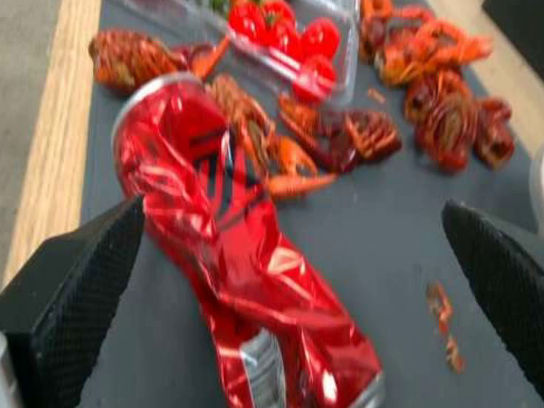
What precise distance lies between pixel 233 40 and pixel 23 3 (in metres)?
1.42

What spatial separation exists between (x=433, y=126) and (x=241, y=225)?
18.8 cm

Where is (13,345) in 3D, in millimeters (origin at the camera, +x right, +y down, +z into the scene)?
(-49, 20, 68)

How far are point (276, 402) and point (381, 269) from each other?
103 millimetres

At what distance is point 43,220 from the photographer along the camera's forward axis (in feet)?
0.55

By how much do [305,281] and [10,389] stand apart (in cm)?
9.5

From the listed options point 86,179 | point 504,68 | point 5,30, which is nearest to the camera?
point 86,179

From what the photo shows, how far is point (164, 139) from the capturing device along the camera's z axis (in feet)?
0.51

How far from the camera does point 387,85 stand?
0.30m

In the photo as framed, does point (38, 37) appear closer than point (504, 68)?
No

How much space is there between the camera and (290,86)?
24.7cm

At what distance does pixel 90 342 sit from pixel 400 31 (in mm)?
314

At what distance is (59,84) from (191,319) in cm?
13.5

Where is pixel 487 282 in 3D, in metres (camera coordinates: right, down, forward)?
(0.060, 0.016, 0.103)

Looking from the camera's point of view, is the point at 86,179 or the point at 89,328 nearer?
the point at 89,328

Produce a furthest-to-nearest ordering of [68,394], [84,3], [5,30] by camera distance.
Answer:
[5,30] → [84,3] → [68,394]

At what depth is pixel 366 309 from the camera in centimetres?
19.5

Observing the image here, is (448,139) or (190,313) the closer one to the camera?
(190,313)

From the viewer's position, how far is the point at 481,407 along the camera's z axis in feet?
0.61

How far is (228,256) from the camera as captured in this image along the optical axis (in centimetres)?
14.0

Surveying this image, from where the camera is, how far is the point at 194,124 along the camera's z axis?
0.529 feet

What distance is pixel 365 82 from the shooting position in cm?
30.1

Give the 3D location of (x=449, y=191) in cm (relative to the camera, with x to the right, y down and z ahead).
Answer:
(12.7, -0.7, 26.3)
